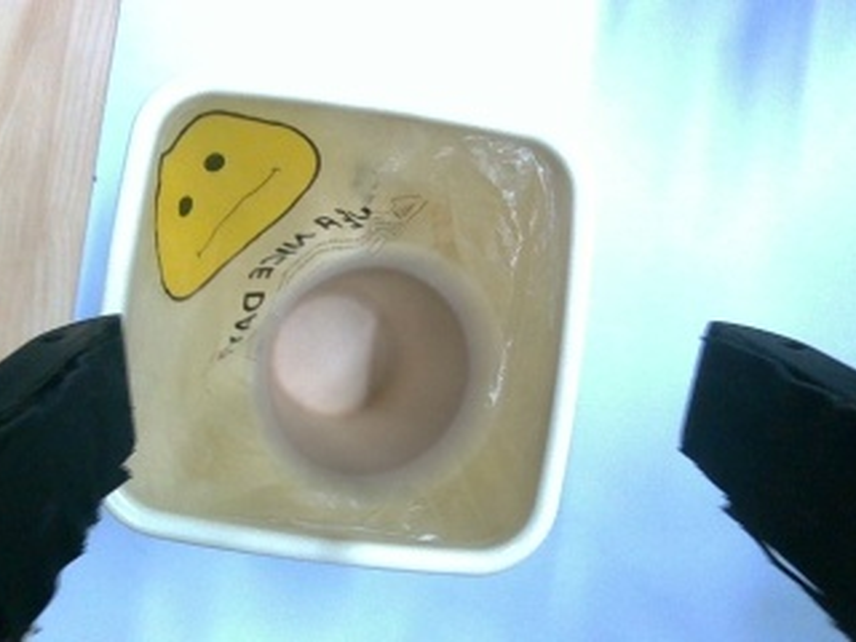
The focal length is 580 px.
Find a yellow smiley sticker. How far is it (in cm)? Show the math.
Position in the image: (223, 188)
Edges: (158, 246), (281, 123)
Size in the image = sqrt((281 - 158)**2 + (246 - 123)**2) = 174 px
Real size ~ 6.5 cm
Depth = focal length * real size / size in the image = 580 * 6.5 / 174 = 21.7 cm
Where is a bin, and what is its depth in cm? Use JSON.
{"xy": [560, 333], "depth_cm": 19.5}
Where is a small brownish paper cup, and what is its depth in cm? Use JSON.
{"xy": [367, 367], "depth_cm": 32.8}
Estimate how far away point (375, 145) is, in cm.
21.8
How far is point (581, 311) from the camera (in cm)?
19.4
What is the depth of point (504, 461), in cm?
21.1
